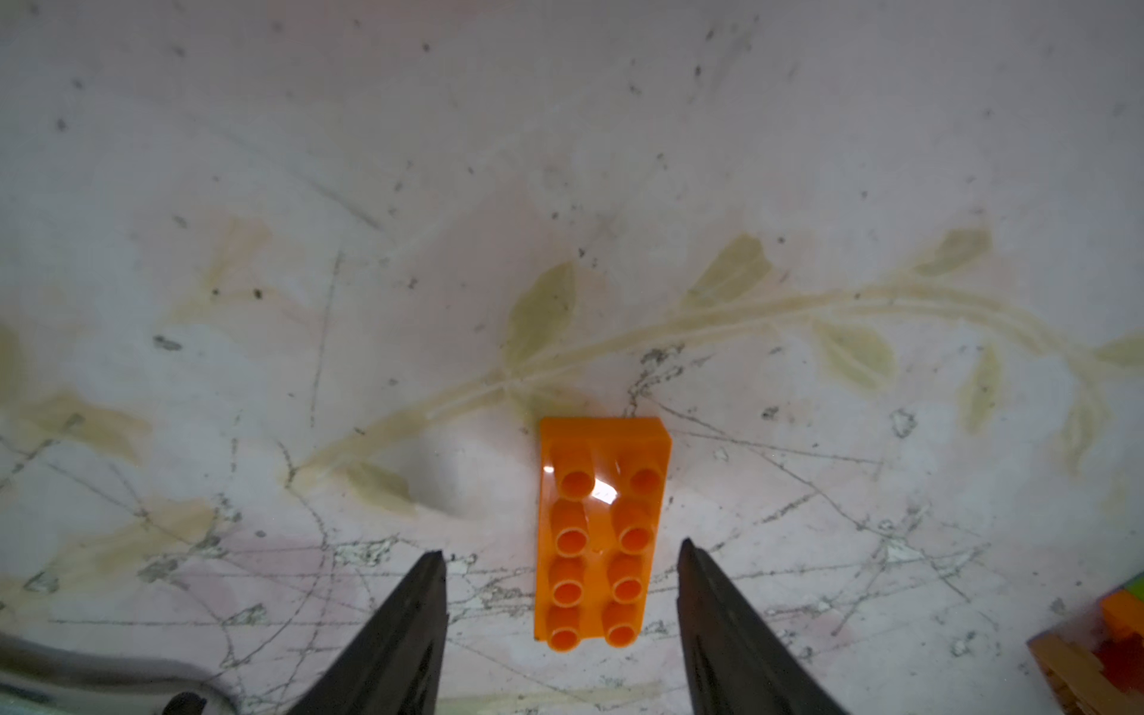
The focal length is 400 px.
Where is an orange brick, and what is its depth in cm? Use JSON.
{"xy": [601, 457], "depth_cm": 9.5}
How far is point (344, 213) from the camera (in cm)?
8.1
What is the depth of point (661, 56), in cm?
7.7
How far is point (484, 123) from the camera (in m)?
0.078
